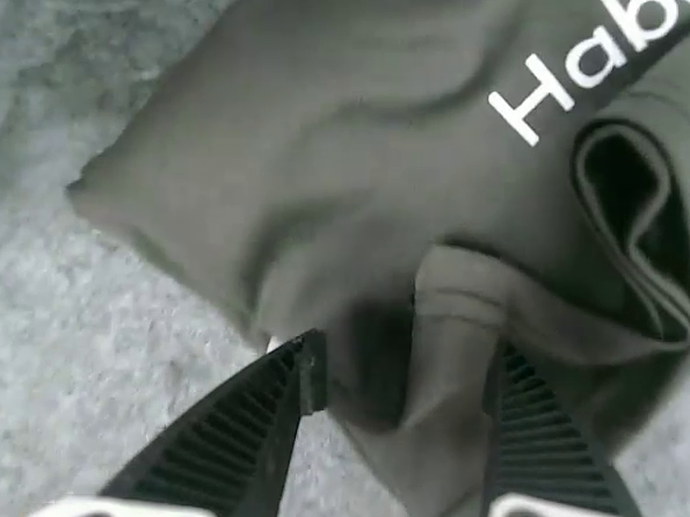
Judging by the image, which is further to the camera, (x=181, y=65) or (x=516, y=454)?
(x=181, y=65)

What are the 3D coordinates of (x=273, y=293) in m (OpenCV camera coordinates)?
(-0.021, 0.010, 0.151)

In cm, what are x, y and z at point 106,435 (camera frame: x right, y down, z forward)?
(-7.6, 5.7, 17.0)

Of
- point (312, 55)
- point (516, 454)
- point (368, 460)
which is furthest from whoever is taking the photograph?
point (368, 460)

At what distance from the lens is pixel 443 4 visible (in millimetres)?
141

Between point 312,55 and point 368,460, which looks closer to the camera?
point 312,55

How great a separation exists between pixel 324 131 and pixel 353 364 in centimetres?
6.8

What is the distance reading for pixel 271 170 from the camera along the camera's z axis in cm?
14.3

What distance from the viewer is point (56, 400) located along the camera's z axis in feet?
0.55

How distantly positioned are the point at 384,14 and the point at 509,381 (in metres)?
0.10

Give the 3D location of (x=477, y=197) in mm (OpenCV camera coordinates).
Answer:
(38, -18, 149)

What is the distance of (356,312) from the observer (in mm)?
154

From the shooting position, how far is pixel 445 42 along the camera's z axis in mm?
141

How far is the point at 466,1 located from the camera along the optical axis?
5.51 inches

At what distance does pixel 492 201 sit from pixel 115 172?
0.10 m

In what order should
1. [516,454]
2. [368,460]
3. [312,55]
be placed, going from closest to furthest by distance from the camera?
[516,454] < [312,55] < [368,460]

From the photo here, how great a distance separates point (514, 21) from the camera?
5.55 inches

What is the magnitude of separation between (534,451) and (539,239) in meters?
0.08

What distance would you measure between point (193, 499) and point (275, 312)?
76mm

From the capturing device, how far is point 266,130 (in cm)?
14.1

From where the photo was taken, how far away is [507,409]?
0.10 meters

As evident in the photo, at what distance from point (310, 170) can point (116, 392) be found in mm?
94

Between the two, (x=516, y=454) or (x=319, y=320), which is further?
(x=319, y=320)
